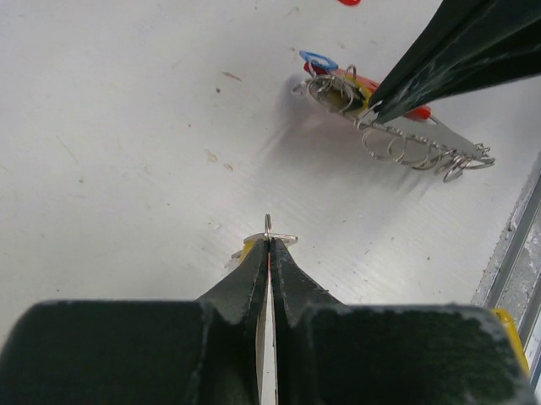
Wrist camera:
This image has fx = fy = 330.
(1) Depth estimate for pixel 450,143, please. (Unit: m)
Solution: 0.259 m
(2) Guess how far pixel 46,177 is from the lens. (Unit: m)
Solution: 0.201 m
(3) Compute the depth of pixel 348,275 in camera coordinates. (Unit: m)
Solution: 0.216 m
